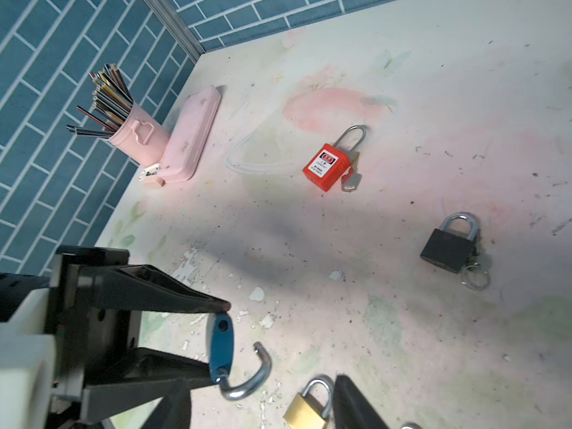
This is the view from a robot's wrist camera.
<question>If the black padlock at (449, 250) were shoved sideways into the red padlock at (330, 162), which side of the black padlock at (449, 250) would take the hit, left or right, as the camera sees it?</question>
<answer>left</answer>
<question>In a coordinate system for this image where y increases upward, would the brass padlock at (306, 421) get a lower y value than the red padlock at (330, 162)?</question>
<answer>yes</answer>
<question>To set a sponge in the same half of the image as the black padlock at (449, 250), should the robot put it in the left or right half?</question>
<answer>right</answer>
